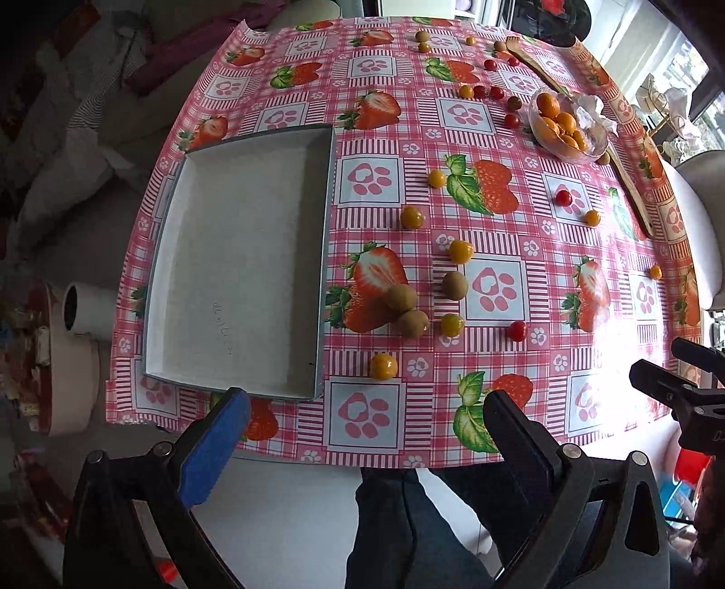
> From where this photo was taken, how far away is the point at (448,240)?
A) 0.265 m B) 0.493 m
A) 0.265 m
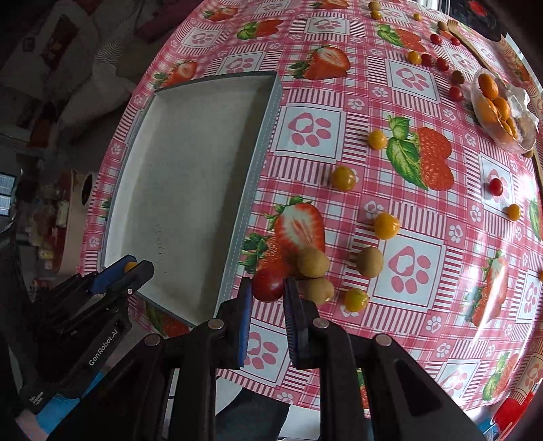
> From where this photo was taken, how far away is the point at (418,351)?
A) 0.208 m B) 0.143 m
B) 0.143 m
